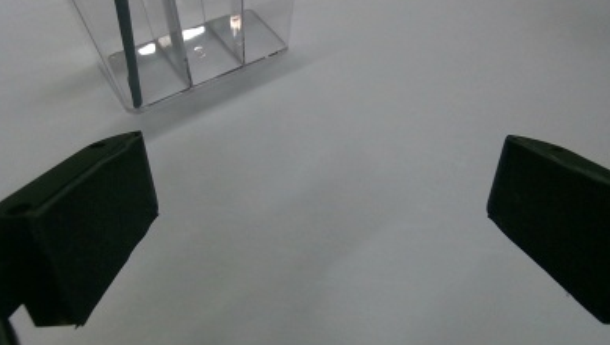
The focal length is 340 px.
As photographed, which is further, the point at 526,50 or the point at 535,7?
the point at 535,7

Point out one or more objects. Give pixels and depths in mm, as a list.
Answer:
- stick [127,43]: 175 mm
- box [198,49]: 209 mm

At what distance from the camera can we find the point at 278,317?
0.537ft

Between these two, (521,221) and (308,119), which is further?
(308,119)

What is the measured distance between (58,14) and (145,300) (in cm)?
23.0

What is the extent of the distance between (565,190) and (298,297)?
0.423 feet

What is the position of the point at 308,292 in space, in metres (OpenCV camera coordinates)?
(0.002, 0.061, 0.171)

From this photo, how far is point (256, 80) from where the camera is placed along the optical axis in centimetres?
24.4

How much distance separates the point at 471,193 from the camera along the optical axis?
215 mm

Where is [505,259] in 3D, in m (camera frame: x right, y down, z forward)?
(0.115, 0.050, 0.194)

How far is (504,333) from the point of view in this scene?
0.172 meters

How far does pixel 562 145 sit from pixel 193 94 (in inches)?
10.33

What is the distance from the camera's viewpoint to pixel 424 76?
0.879ft

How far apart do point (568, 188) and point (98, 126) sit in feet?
0.756

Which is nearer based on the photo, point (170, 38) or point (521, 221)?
point (521, 221)

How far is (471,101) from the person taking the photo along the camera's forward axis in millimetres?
259

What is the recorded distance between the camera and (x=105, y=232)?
0.068 metres

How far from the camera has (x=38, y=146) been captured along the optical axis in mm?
195
